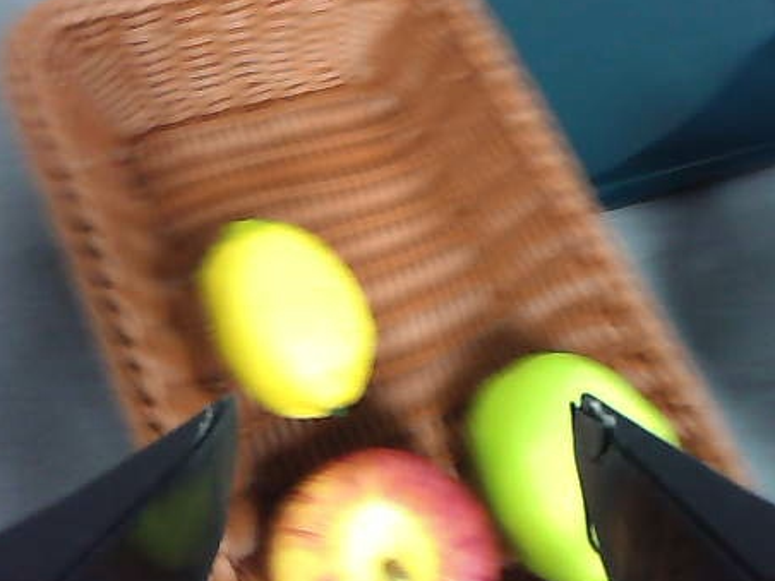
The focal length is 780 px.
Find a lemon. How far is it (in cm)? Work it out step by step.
Pixel: (285, 305)
Endpoints: (250, 219), (328, 413)
Size in pixels = sqrt((328 - 250)^2 + (413 - 219)^2) = 209 px
Real size: about 7.7 cm
Depth = focal length * real size / size in pixels = 780 * 7.7 / 209 = 28.7 cm
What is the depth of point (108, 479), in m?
0.100
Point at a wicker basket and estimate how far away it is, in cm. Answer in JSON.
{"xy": [343, 93], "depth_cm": 37.6}
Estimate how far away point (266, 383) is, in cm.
26.8
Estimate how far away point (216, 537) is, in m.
0.119
